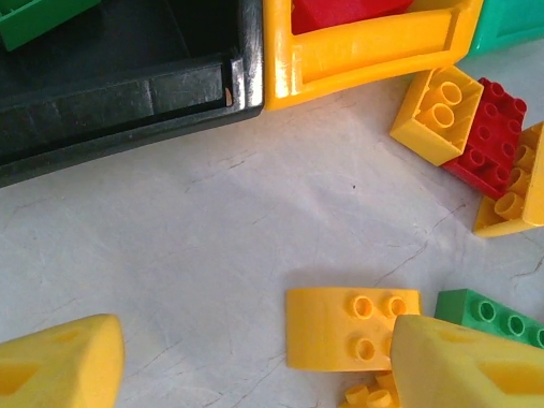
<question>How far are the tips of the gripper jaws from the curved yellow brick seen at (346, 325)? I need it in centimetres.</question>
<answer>8.4cm</answer>
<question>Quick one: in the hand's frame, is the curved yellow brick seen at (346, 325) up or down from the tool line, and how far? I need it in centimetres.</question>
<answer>5.2cm down</answer>
